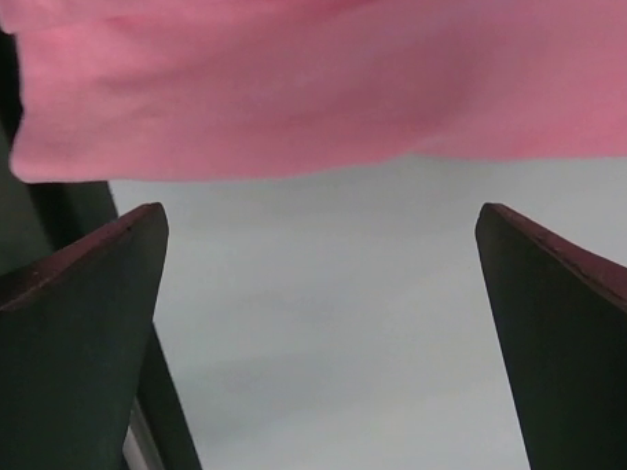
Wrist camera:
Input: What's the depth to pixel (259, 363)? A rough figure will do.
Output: 29 centimeters
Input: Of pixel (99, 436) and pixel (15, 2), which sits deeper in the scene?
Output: pixel (15, 2)
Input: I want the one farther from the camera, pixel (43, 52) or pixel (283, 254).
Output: pixel (283, 254)
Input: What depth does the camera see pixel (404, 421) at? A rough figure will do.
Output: 32 centimeters
